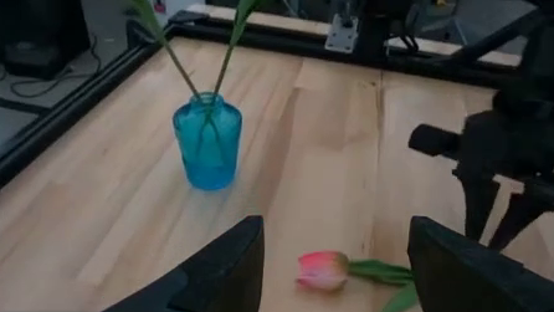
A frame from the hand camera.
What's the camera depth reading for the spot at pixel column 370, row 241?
In camera coordinates, the spot at pixel column 370, row 241 has a depth of 40.0 cm.
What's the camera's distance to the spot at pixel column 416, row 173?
In camera coordinates, the spot at pixel column 416, row 173 has a depth of 49.0 cm.
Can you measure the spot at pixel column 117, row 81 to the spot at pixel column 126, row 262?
The segment joining the spot at pixel column 117, row 81 and the spot at pixel column 126, row 262 has a length of 33.5 cm.
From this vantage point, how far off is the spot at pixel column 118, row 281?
Measured from the camera, the spot at pixel column 118, row 281 is 35.3 cm away.
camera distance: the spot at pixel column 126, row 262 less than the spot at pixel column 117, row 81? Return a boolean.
true
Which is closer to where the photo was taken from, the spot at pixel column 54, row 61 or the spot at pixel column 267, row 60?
Of the spot at pixel column 54, row 61 and the spot at pixel column 267, row 60, the camera is closer to the spot at pixel column 267, row 60.
